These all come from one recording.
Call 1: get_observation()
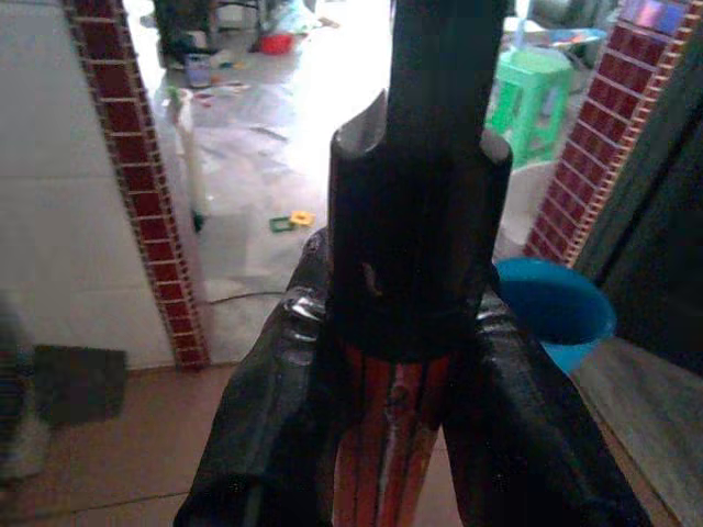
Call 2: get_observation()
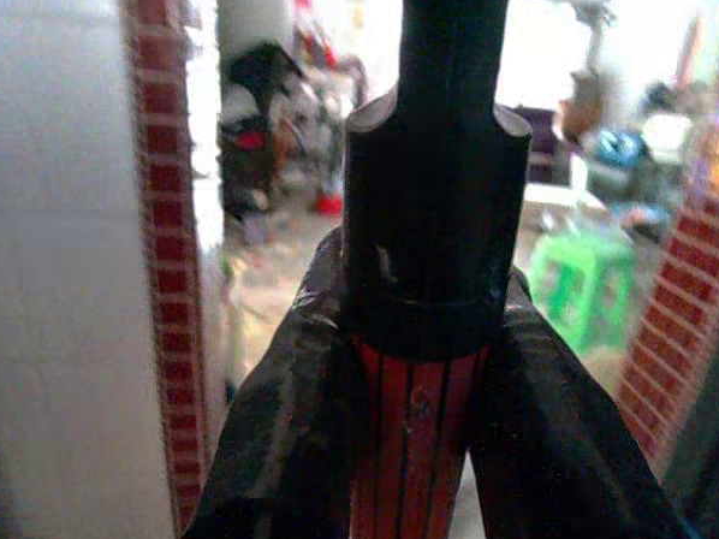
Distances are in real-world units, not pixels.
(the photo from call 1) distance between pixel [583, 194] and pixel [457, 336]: 103.5 cm
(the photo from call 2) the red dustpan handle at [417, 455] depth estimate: 7.6 cm
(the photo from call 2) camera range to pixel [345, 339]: 7.1 cm
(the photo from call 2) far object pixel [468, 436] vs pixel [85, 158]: Pixel [85, 158]
